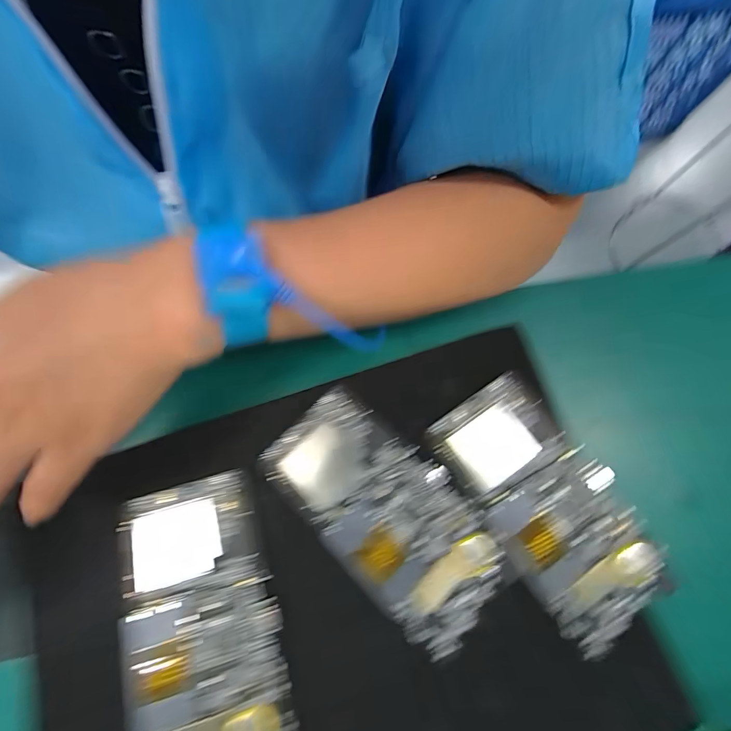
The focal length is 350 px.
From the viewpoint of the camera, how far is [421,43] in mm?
148

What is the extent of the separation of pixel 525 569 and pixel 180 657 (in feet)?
0.651

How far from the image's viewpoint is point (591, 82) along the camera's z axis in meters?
0.145

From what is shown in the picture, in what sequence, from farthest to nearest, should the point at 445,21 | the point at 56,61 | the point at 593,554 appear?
the point at 593,554
the point at 445,21
the point at 56,61

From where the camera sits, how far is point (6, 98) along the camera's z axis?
5.96 inches

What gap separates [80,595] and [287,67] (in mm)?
316

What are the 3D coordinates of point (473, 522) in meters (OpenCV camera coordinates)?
(0.066, 0.096, 0.214)

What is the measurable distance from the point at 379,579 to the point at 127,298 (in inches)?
7.68

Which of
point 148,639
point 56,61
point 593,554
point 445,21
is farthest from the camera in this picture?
point 593,554

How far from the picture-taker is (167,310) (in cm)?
14.7

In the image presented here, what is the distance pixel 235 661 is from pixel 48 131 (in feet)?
0.926

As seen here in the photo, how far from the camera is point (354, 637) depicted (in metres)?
0.202

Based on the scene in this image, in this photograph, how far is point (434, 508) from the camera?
0.216 metres

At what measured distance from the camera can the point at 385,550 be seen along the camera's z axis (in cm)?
20.7

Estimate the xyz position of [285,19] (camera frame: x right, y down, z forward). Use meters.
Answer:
(-0.033, -0.144, 0.146)

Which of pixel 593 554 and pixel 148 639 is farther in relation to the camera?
pixel 593 554

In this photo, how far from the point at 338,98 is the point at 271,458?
19.9cm

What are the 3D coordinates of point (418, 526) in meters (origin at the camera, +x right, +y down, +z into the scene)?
(0.032, 0.098, 0.213)

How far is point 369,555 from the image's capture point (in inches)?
8.11

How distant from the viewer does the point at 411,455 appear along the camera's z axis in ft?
0.737

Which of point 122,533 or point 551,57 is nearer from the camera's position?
point 551,57

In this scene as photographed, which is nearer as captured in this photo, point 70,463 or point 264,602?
point 70,463
